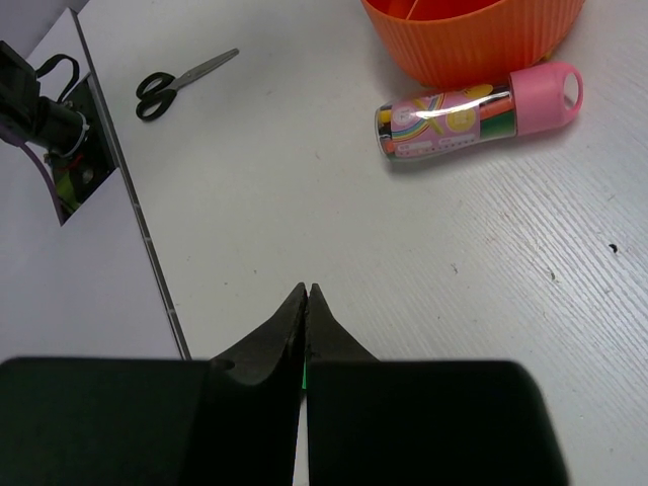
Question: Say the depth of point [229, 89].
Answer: ~17.3 in.

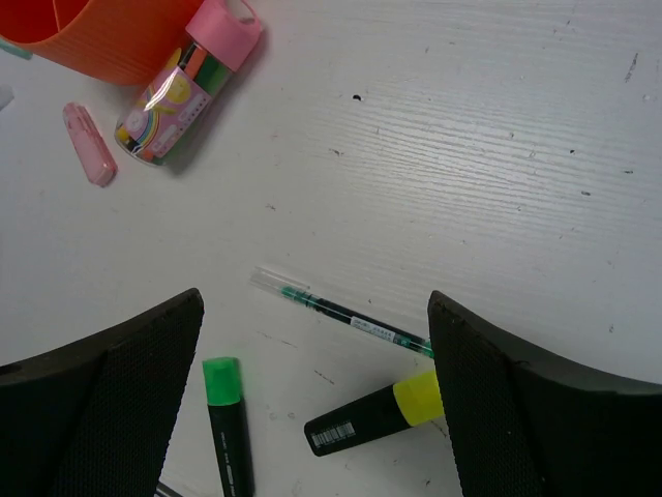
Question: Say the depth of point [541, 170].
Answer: ~8.9 in.

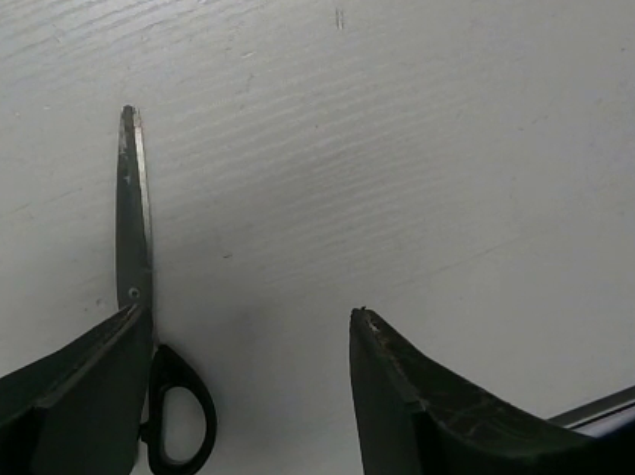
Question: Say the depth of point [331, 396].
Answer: ~10.4 in.

